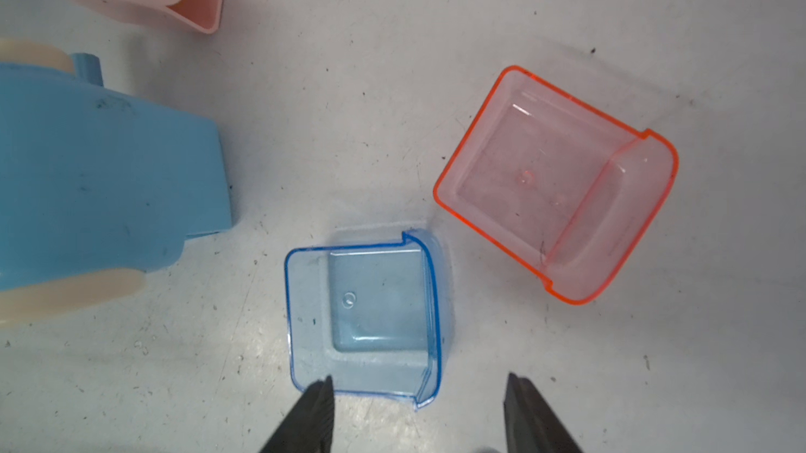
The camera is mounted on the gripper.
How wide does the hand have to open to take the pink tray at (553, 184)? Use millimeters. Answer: Around 79 mm, I'd say.
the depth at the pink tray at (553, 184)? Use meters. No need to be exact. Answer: Looks like 0.15 m.
